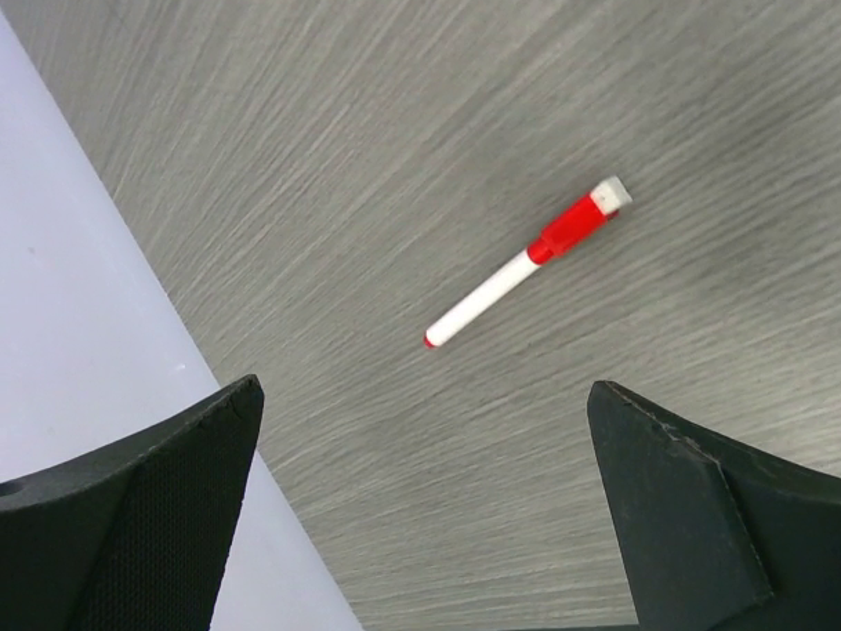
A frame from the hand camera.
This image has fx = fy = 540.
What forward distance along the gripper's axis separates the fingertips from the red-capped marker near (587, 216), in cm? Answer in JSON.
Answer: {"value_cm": 6.1}
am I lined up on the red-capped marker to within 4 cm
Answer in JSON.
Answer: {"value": false}
